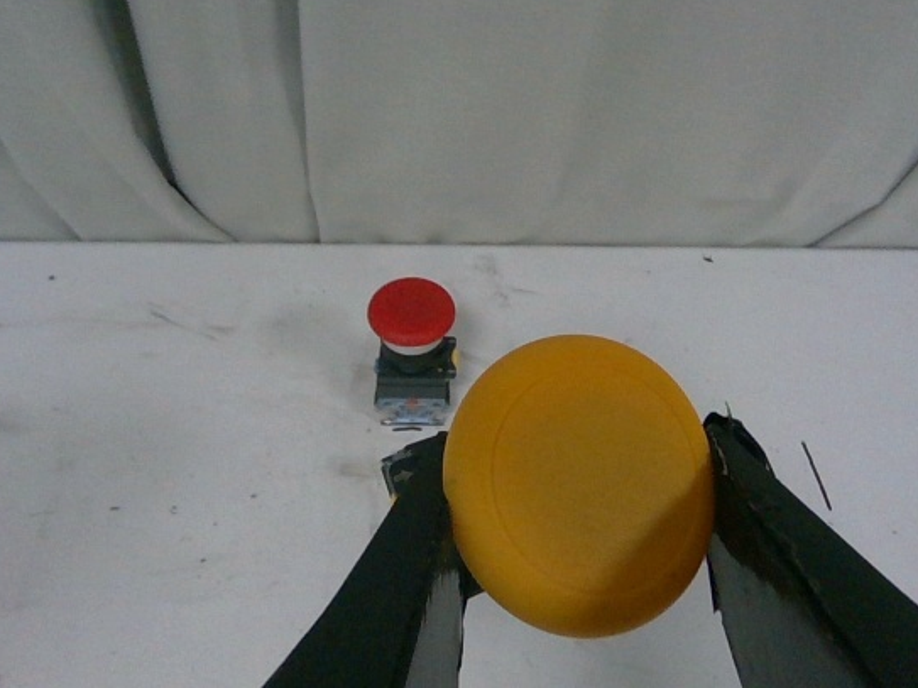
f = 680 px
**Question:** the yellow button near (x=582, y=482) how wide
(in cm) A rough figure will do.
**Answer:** Best guess: 3 cm.

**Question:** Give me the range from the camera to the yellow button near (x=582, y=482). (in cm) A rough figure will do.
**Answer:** 8 cm, roughly.

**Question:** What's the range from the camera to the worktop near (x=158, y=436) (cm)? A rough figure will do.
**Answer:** The depth is 33 cm.

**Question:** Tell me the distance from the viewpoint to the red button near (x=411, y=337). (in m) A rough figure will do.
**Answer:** 0.29 m, roughly.

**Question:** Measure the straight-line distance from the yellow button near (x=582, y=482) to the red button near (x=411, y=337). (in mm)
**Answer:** I get 211 mm.

